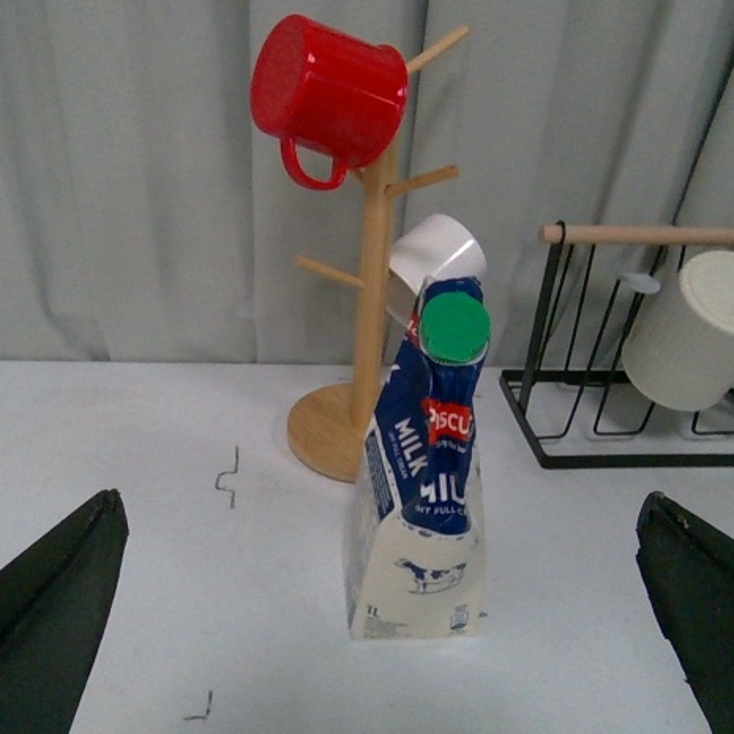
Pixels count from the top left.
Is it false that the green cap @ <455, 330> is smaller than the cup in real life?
No

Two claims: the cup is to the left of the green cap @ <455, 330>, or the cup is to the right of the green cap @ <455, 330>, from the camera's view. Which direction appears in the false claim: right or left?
Right

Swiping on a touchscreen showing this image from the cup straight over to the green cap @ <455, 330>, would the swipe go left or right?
Right

